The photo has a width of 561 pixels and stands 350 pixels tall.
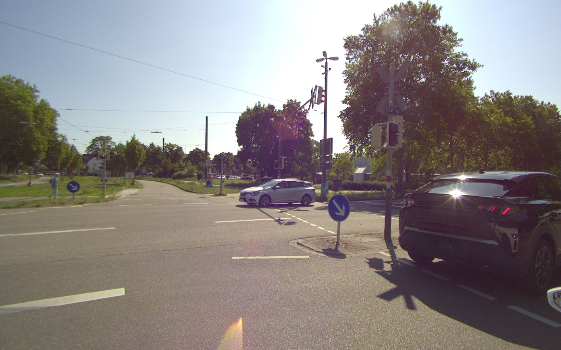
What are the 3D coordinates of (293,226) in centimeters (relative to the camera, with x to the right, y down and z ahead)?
(31, 134, 806)

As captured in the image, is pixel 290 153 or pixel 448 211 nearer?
pixel 448 211

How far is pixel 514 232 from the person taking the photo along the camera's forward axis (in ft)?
11.3

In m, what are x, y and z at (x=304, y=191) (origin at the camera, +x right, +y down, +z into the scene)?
(1.24, 0.79, 16.40)

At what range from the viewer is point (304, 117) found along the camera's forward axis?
1743 inches

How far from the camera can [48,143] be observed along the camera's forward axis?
37.3m

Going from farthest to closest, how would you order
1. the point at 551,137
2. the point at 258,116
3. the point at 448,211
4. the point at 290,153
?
the point at 551,137 → the point at 290,153 → the point at 258,116 → the point at 448,211

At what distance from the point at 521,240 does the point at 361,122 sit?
24.6 m

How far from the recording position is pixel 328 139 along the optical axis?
78.8 feet

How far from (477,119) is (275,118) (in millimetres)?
25090

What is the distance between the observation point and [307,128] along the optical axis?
44.0 metres

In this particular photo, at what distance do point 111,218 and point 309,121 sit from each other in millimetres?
39978

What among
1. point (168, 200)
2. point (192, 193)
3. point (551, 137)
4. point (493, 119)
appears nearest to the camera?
point (168, 200)

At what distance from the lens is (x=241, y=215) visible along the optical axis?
10497 millimetres

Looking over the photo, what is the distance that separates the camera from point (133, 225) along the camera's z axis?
26.2 feet

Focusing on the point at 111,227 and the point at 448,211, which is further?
the point at 111,227

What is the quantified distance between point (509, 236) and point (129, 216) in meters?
9.87

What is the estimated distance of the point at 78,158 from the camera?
60.4m

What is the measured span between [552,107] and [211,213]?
71.3 meters

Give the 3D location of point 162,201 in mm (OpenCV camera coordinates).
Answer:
(-6296, 1207, 15021)

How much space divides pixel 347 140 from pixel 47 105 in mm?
49346

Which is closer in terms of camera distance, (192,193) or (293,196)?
(293,196)

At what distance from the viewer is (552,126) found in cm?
5025
